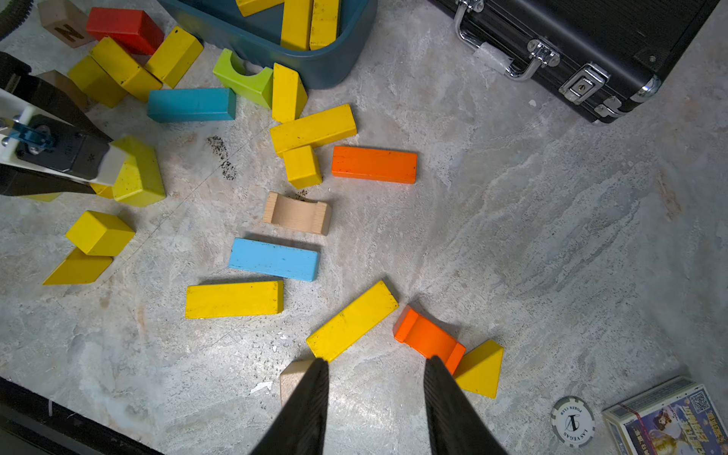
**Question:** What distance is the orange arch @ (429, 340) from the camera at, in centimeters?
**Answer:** Depth: 24.4 cm.

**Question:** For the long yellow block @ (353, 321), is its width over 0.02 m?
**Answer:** Yes

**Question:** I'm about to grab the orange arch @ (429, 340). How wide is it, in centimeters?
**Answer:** Close to 3.0 cm.

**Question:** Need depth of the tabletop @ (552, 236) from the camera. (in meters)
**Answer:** Maybe 0.277 m.

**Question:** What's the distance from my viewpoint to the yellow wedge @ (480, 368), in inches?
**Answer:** Approximately 9.0 in.

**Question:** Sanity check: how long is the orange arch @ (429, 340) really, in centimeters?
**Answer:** 6.5 cm end to end.

